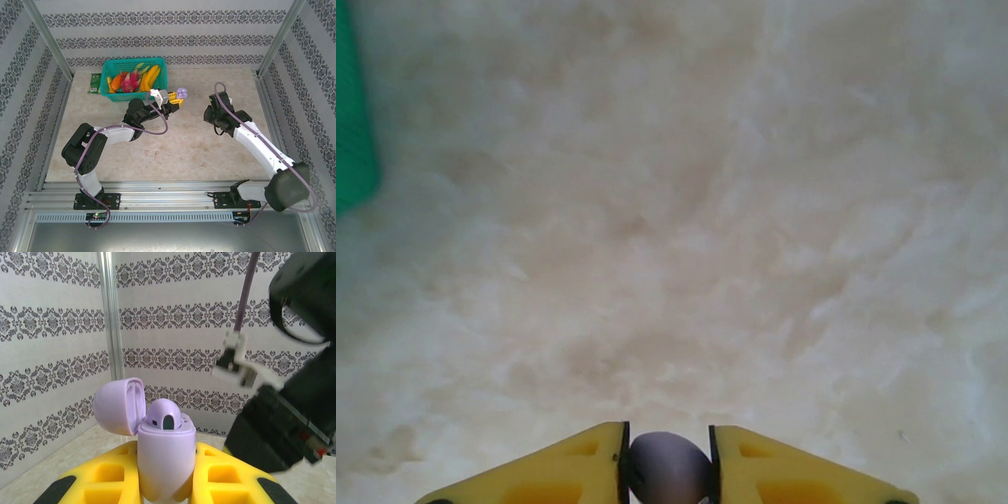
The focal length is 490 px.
As the crow flies, the pale purple stemmed earbud at (669,481) to the surface at (557,337) is 21.8 centimetres.
From the viewpoint of this photo, the pale purple stemmed earbud at (669,481) is 8.6 centimetres away.
In the depth comparison of the surface at (580,355) and the surface at (901,366), the closer one is the surface at (901,366).
From where the picture was taken, the surface at (396,493) is about 30.6 centimetres away.
